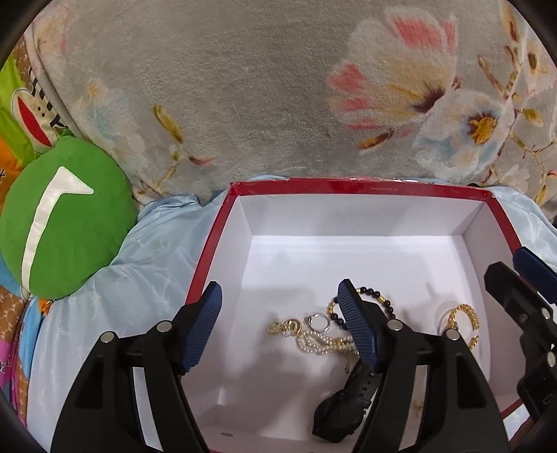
### Verify: the black strap at x=348, y=401 has smaller depth from the camera than the point at x=361, y=248.
Yes

### Verify: the point at x=157, y=140 has smaller depth from the camera than the red box at x=348, y=186.
No

### Verify: the grey flowered blanket at x=279, y=98 has smaller depth from the camera than the point at x=292, y=390.
No

### Verify: the point at x=150, y=265 has smaller depth from the camera than the point at x=319, y=401.
No

### Verify: the point at x=291, y=375 has smaller depth from the camera than the point at x=324, y=294.
Yes

### Please compute the straight-line distance between the point at x=150, y=265 and the black strap at x=348, y=401. [cm] Reply in plain English.
Around 29.0cm.

### What is the true 3D distance from the grey flowered blanket at x=279, y=98 to the red box at x=348, y=186 in cm? Reply in plain English.
It's about 13.4cm.

### What's the straight distance from the point at x=292, y=390 over to the point at x=361, y=248 in cm? Reply in plain English.
It's about 17.9cm.

